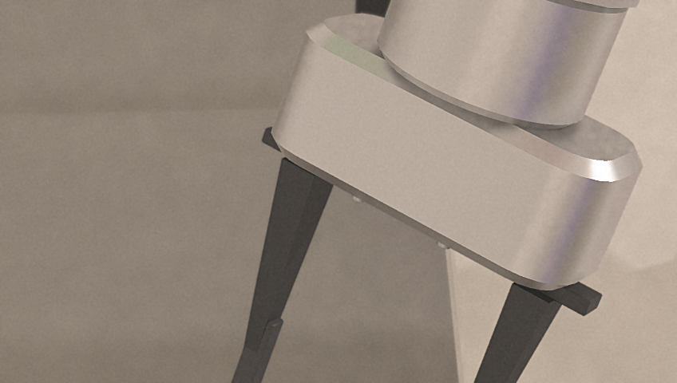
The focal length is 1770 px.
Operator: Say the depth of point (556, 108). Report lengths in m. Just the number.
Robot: 0.561
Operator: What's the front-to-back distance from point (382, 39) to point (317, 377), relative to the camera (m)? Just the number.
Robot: 1.275
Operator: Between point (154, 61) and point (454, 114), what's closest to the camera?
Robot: point (454, 114)
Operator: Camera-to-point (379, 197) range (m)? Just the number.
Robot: 0.582
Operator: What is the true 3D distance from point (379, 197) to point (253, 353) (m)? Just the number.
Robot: 0.096
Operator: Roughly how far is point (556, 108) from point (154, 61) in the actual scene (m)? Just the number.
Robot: 1.599
